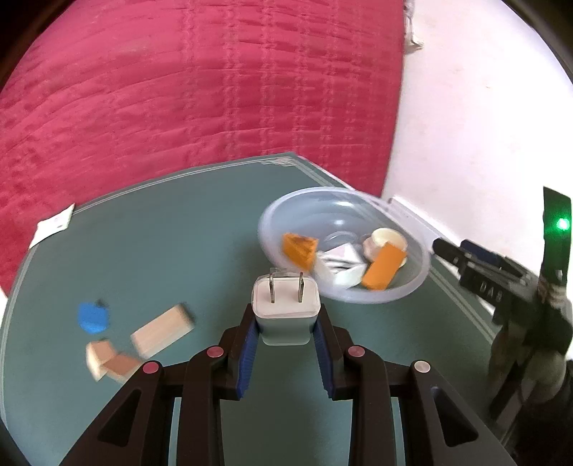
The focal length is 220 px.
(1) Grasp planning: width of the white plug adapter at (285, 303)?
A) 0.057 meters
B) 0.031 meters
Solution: B) 0.031 meters
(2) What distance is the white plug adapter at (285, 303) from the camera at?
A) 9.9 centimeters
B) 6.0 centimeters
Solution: A) 9.9 centimeters
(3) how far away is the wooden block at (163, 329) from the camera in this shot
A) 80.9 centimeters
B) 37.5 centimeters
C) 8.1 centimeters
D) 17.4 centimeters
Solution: D) 17.4 centimeters
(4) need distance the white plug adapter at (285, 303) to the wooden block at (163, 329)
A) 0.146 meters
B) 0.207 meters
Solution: A) 0.146 meters
